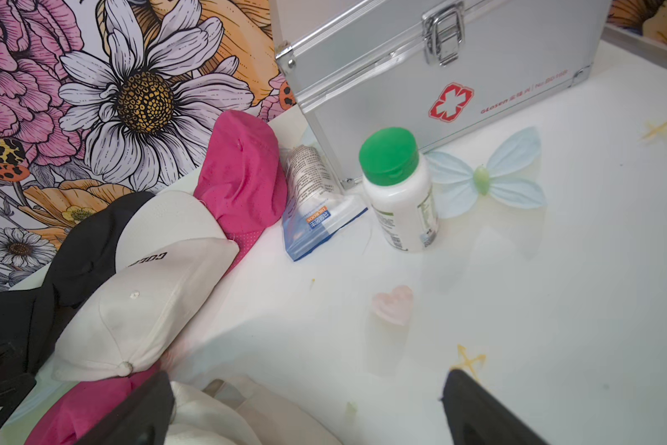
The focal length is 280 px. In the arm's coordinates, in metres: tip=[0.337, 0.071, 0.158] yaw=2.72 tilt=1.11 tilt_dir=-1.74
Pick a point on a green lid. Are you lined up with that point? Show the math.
Green lid: pixel (388, 151)
Where the gripper would land if lowered vertically: (401, 402)
Offset right in the picture: about 0.035 m (as if seen from straight overhead; perspective puts the point's pixel left of the landing spot)
Offset up in the picture: about 0.134 m
Picture right, in the arm's axes = (cos(yaw), sin(yaw)) = (cos(2.72), sin(2.72)) = (-0.912, 0.409)
Picture up, in the arm's axes = (-sin(yaw), cos(yaw)) = (-0.409, -0.912)
Move = offset right * picture right + offset up * picture up = 0.035 * (-0.912, 0.409) + 0.134 * (-0.409, -0.912) = (-0.087, -0.108) m
Target = tip + move = (0.337, 0.071) + (-0.087, -0.108) = (0.250, -0.037) m
Length of the move = sqrt((-0.087)^2 + (-0.108)^2) = 0.139 m
Lined up (within 0.02 m)? 0.139 >= 0.02, so no
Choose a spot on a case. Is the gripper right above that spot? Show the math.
Case: pixel (422, 45)
Where the gripper would land if lowered vertically: (401, 402)
Offset right in the picture: about 0.077 m
Offset up in the picture: about 0.230 m
Picture right, in the arm's axes = (cos(yaw), sin(yaw)) = (cos(2.72), sin(2.72)) = (-0.912, 0.409)
Picture up, in the arm's axes = (-sin(yaw), cos(yaw)) = (-0.409, -0.912)
Move = offset right * picture right + offset up * picture up = 0.077 * (-0.912, 0.409) + 0.230 * (-0.409, -0.912) = (-0.164, -0.178) m
Target = tip + move = (0.337, 0.071) + (-0.164, -0.178) = (0.173, -0.107) m
Length of the move = sqrt((-0.164)^2 + (-0.178)^2) = 0.242 m
Lined up (within 0.02 m)? 0.242 >= 0.02, so no
